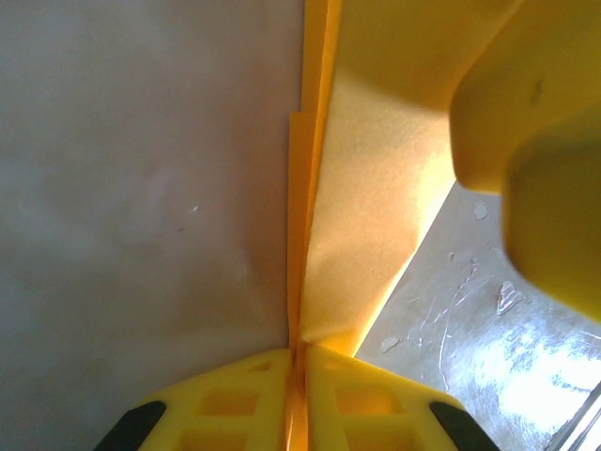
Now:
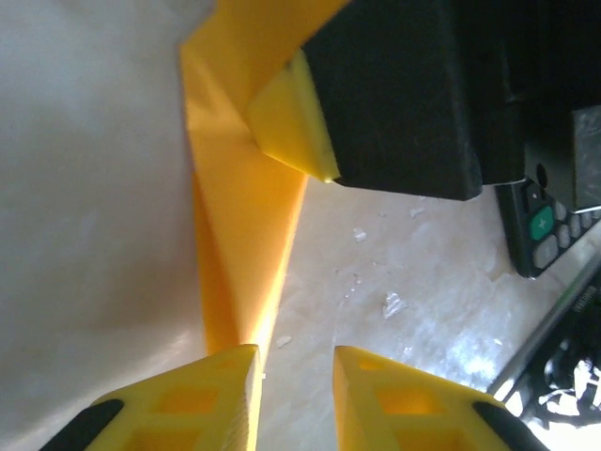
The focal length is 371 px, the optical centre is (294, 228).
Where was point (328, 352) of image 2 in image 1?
[435, 357]
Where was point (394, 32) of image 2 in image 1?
out of view
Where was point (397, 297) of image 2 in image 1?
[512, 288]
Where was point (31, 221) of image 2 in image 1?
[82, 184]
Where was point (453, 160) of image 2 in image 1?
moved
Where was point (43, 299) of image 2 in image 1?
[101, 295]
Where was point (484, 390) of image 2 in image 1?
[587, 395]
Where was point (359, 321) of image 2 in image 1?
[471, 318]
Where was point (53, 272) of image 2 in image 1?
[114, 257]
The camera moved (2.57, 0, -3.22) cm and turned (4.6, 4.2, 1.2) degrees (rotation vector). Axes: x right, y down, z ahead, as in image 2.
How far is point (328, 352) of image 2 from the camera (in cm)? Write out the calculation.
Same point in image 1: (435, 357)
Lens distortion: small
With the camera's turn undone = (435, 357) rotated by (-4.6, -4.2, -1.2) degrees = (411, 385)
Parallax in x = 411 − 328 = 83 px
Pixels from centre = 411 − 294 = 117 px
Depth = (focal length × move right − pixels from centre × move ahead) ÷ parallax = (371 × 2.57 − 117 × (-3.22)) ÷ 83 = (953.47 − (-376.74)) ÷ 83 = 1330.21 ÷ 83 = 16.0 cm
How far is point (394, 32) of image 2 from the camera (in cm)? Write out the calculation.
Same point in image 1: out of view, so can't triangulate
Estimated depth ≈ 7.8 cm
